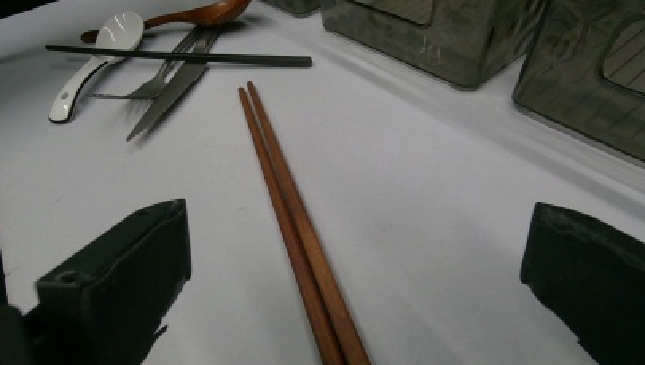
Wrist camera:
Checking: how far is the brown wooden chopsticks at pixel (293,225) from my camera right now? 6.5 inches.
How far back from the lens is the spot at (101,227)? 7.1 inches.
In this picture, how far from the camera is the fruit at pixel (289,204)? Not found.
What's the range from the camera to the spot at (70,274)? 2.2 inches.
